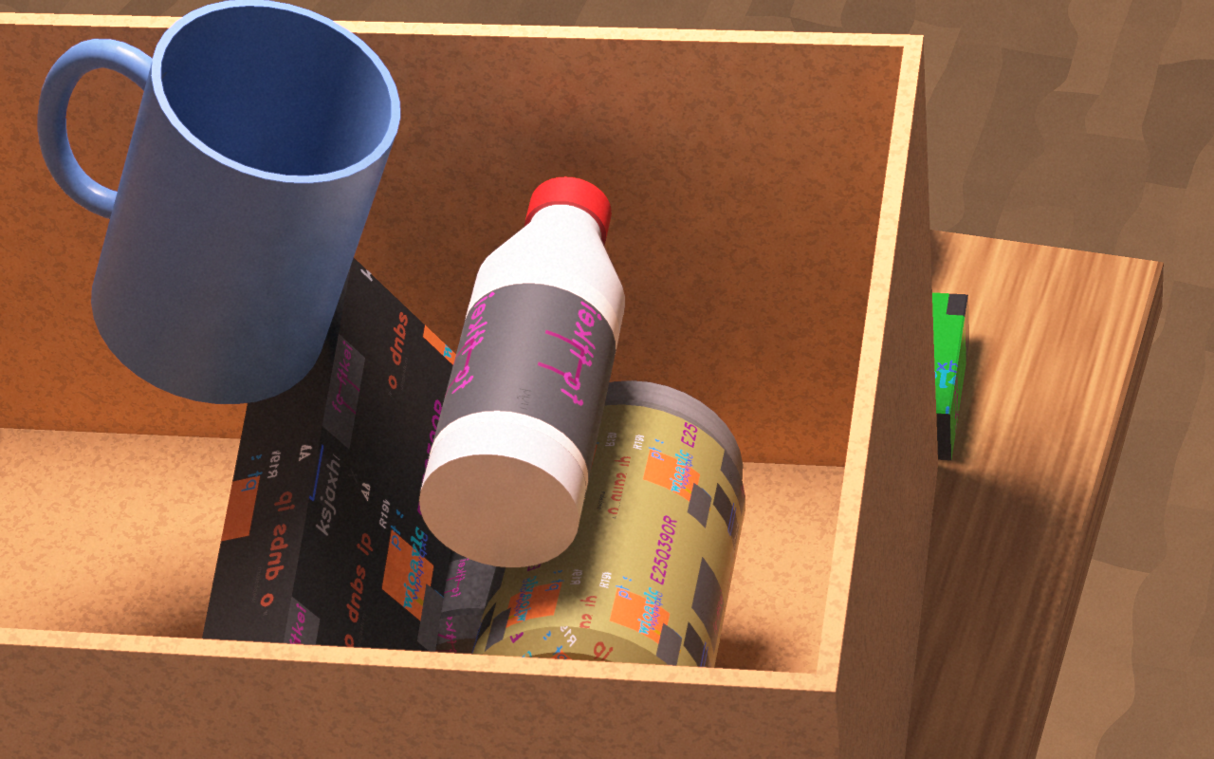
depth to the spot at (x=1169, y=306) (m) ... 2.42
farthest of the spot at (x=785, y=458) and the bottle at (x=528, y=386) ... spot at (x=785, y=458)
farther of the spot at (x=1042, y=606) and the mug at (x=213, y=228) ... spot at (x=1042, y=606)
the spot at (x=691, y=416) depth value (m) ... 1.23
